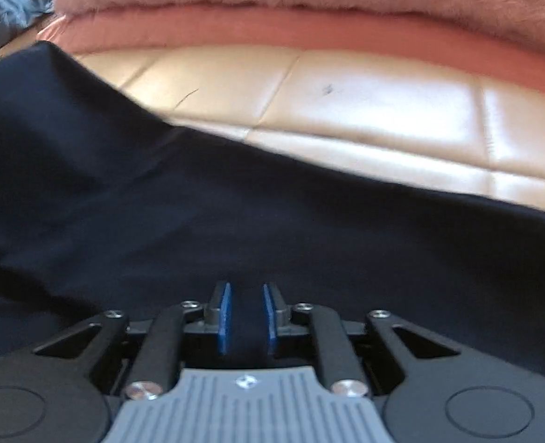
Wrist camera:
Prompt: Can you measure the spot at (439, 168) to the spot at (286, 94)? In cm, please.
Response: 15.9

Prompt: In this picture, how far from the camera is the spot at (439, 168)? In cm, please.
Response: 23.9

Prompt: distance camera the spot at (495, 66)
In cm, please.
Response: 30.8

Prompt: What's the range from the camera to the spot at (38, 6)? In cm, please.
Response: 97.0

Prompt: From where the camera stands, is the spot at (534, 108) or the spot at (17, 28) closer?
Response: spot at (534, 108)

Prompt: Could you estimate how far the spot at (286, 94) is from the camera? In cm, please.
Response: 31.8

